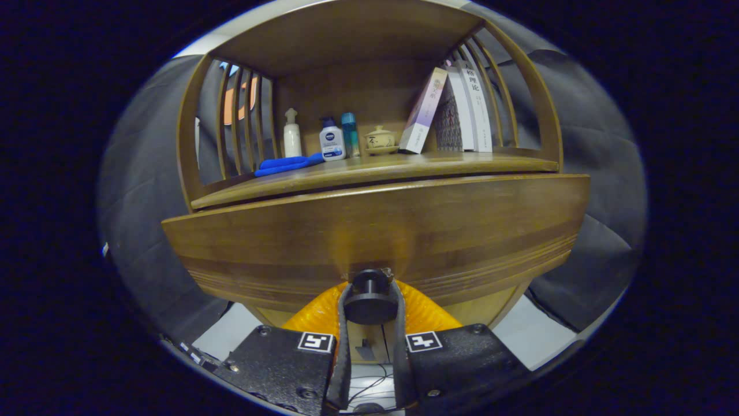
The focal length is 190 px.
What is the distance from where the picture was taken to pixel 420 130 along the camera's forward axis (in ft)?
1.016

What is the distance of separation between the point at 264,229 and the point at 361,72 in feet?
1.778

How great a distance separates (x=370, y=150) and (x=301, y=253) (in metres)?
0.343

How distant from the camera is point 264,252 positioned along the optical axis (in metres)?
0.151

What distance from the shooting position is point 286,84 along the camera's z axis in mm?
393

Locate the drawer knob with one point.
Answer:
[369,297]

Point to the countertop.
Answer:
[404,164]

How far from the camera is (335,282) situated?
0.160m

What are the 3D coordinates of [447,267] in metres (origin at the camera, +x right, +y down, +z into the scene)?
(0.069, 0.062, 0.159)

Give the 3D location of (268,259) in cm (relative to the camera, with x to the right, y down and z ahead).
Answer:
(-10.3, 5.4, 15.4)

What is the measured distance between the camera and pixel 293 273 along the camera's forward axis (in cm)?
15.9

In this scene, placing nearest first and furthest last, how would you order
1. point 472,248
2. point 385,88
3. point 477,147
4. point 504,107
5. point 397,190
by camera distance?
point 397,190 < point 472,248 < point 504,107 < point 477,147 < point 385,88

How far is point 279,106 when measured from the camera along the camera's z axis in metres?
0.426

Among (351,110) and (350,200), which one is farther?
(351,110)

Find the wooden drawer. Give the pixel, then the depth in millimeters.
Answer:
(375, 231), 143 millimeters

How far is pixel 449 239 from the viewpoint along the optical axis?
5.84 inches

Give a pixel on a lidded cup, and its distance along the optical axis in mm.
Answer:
[380,140], 400 mm

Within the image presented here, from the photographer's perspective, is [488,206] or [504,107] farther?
[504,107]

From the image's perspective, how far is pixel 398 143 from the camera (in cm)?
46.3

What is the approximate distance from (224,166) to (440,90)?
45.5 cm

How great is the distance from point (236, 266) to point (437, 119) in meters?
0.545
